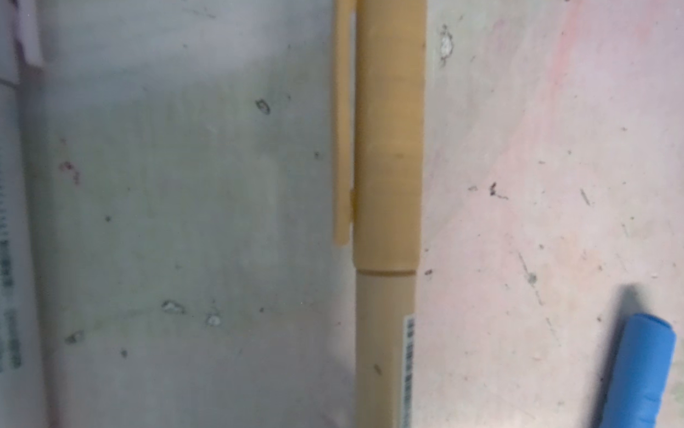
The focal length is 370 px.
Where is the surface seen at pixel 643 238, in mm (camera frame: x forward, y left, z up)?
(105, -93, -7)

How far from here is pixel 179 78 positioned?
0.301ft

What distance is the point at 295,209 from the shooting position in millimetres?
94

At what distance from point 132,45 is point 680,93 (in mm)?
148

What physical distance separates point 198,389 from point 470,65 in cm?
10.4

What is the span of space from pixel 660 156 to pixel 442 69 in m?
0.073

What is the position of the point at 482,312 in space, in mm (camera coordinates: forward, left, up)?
(99, -40, -27)

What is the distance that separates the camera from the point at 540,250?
0.101 m

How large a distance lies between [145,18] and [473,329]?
10.6 centimetres

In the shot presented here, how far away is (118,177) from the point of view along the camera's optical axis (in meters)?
0.090

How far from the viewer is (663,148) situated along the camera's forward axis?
4.14 inches

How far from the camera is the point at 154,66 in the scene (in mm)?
91

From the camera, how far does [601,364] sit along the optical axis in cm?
10.3

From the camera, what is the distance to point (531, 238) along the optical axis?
10.1 centimetres

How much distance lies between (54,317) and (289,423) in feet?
0.193

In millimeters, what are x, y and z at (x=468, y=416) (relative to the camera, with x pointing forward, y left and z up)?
(99, -37, -55)

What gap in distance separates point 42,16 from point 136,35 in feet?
0.057

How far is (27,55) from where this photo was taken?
0.286 feet
